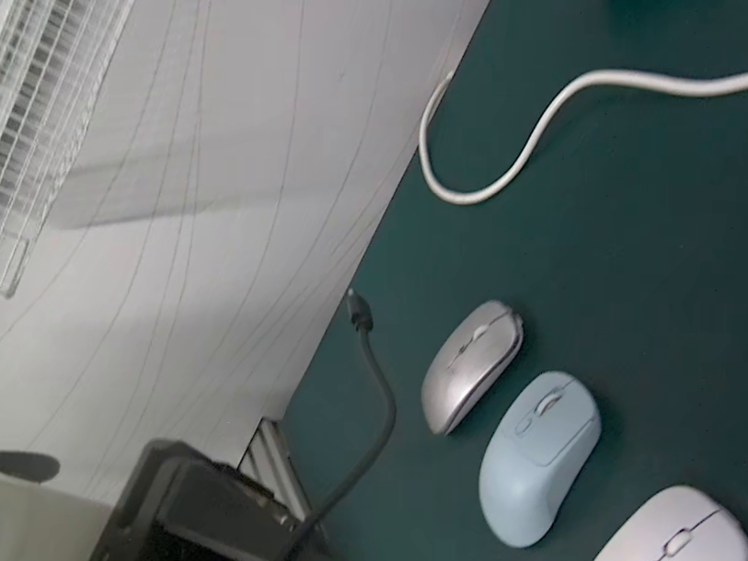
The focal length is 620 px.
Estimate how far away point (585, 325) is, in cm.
43.0
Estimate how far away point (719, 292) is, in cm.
35.9
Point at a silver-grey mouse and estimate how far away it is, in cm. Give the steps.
Position in the image: (482, 346)
Endpoints: (424, 413), (512, 311)
Size in pixels = sqrt((512 - 424)^2 + (413 - 311)^2) = 135 px
True size ≈ 10.5 cm
Depth = focal length * true size / size in pixels = 620 * 10.5 / 135 = 48.2 cm
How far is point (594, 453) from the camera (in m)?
0.389
